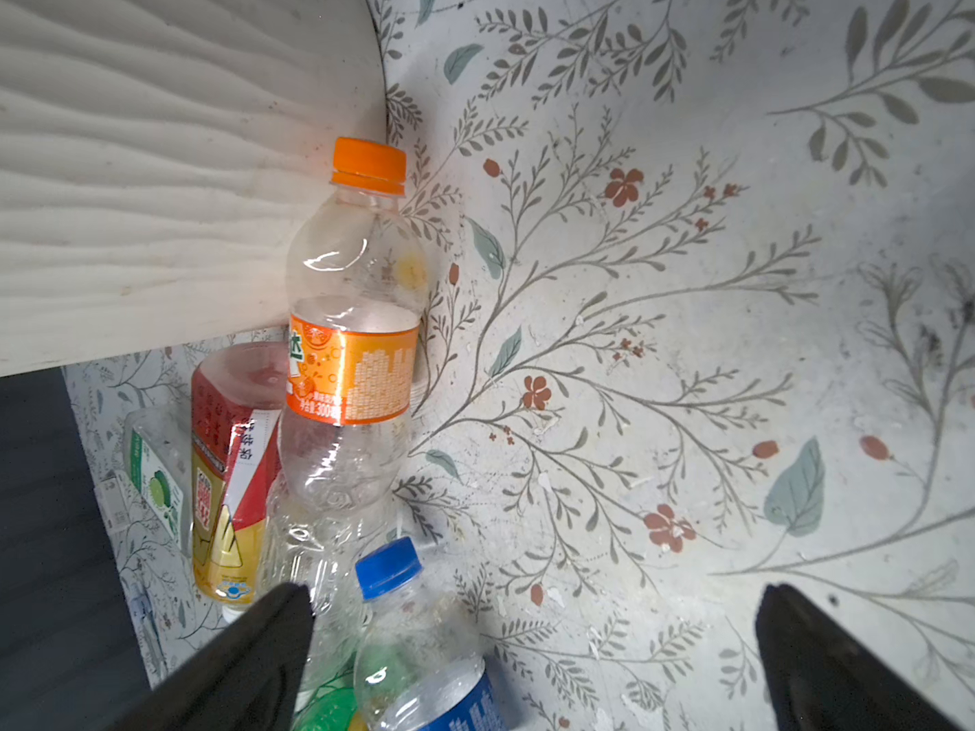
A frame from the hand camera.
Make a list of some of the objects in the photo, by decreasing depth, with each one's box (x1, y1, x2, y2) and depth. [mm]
- red and yellow container: [191, 342, 288, 609]; 238 mm
- clear bottle blue cap: [355, 537, 423, 601]; 229 mm
- clear bottle orange cap: [331, 137, 406, 196]; 191 mm

